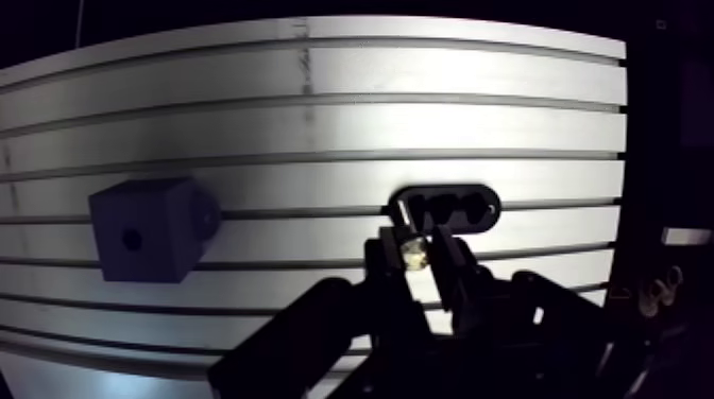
The nearer to the camera, of the blue block at column 143, row 228 and the slotted table at column 318, row 127, is the blue block.
The nearer to the camera, of the spot at pixel column 192, row 140 and the spot at pixel column 631, row 300, is the spot at pixel column 192, row 140.
The nearer to the camera, of the spot at pixel column 165, row 213 and the spot at pixel column 380, row 194, is the spot at pixel column 165, row 213.
The depth of the black oval holder at column 446, row 207 is 33 cm.
